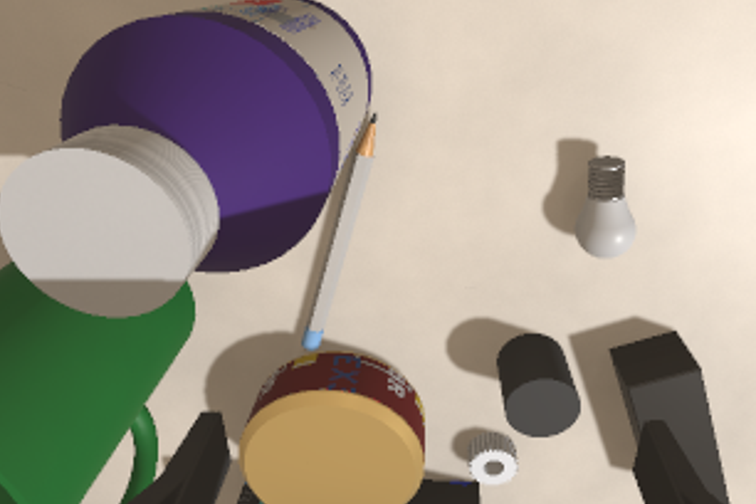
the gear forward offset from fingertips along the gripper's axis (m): 0.103
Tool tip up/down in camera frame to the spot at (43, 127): up
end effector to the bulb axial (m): 0.099
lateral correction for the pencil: left
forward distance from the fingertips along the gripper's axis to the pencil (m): 0.108
